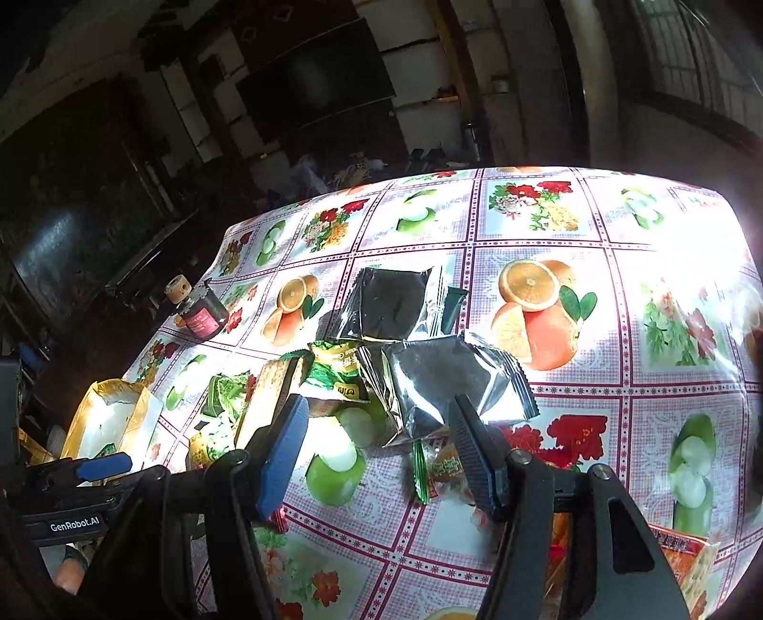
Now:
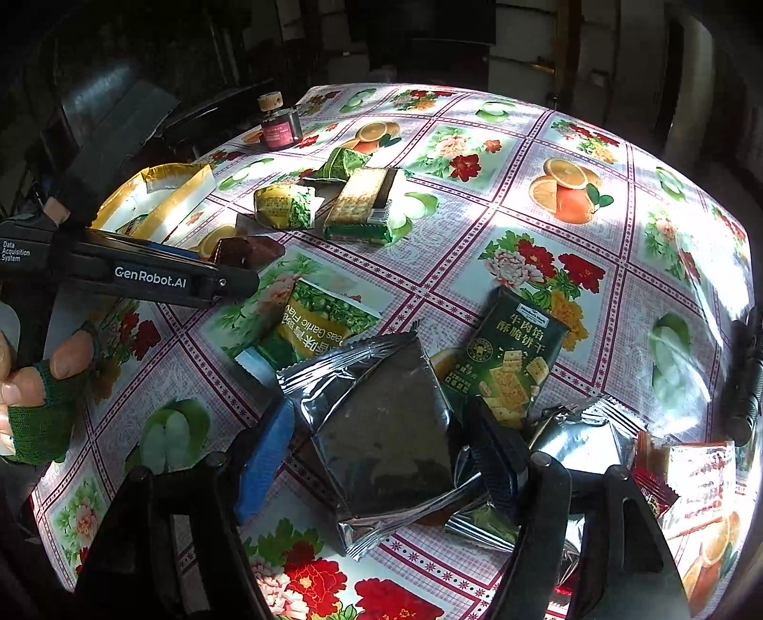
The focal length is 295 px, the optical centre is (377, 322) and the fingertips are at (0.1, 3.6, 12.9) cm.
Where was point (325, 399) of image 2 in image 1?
out of view
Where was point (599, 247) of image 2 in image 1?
[594, 386]
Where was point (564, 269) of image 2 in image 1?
[557, 446]
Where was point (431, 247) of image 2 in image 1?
[393, 491]
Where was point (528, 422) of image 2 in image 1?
out of view
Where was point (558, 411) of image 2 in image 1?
out of view
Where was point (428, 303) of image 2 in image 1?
[406, 568]
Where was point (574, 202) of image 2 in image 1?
[551, 331]
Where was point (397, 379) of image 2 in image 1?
out of view
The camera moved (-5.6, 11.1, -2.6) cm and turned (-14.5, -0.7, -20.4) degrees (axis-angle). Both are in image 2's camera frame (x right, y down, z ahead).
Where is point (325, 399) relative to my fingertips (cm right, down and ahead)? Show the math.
Same point in image 1: out of view, so can't triangulate
Estimated depth ≈ 11.3 cm
Right of the camera ≈ -2.1 cm
Down from the camera ≈ 3.1 cm
From the fingertips = (right, down, depth) - fingertips = (-2.1, 3.1, 11.3) - (0.1, 3.6, 12.9) = (-2.2, -0.5, -1.6) cm
Would the fingertips close on that exact spot? maybe
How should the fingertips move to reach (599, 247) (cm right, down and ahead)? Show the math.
Same point in image 1: (594, 386)
Lens distortion: too large to triangulate
Estimated depth ≈ 18.4 cm
Right of the camera ≈ 18.0 cm
Down from the camera ≈ -6.1 cm
From the fingertips = (right, down, depth) - fingertips = (18.0, -6.1, 18.4) - (0.1, 3.6, 12.9) = (17.9, -9.7, 5.5) cm
Would the fingertips close on that exact spot? no
